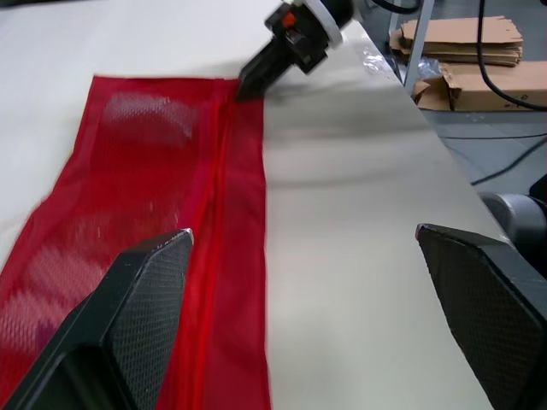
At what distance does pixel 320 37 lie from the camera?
289 mm

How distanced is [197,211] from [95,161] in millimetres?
106

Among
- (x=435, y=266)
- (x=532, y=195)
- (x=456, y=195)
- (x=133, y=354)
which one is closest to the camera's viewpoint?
(x=133, y=354)

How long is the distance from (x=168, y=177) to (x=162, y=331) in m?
0.196

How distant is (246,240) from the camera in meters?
0.222

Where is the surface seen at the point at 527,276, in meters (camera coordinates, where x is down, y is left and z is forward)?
(0.013, -0.049, 0.065)

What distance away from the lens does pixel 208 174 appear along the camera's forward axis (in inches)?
10.17

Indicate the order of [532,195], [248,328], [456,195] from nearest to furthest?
[248,328], [456,195], [532,195]

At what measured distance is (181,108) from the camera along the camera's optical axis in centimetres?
29.9

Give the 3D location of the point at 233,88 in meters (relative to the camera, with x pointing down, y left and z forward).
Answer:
(-0.118, 0.043, 0.332)

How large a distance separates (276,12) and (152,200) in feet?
0.654

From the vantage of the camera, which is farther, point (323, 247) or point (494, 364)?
point (323, 247)

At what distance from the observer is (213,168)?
263mm

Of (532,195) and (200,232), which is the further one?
(532,195)

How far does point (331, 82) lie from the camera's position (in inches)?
13.96

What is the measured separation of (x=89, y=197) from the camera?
0.243 metres

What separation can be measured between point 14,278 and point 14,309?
0.024 m

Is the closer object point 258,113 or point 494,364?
point 494,364

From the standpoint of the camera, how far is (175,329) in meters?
0.086

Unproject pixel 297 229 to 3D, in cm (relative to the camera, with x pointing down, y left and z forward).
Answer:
(1.5, -1.5, 23.3)

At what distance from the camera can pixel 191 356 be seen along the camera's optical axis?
174 mm

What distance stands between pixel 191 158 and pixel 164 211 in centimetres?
5.6

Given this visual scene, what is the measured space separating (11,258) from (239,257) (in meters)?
0.150
